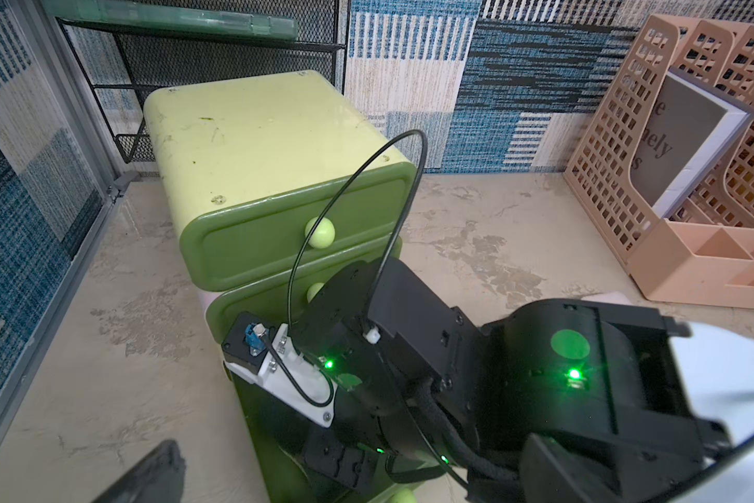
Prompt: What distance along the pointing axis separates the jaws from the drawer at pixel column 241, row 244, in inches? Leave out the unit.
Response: 7.2

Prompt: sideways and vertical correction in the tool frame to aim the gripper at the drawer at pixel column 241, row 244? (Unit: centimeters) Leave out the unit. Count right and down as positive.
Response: (-9.0, 2.2)

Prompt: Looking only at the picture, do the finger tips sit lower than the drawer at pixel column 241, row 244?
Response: yes

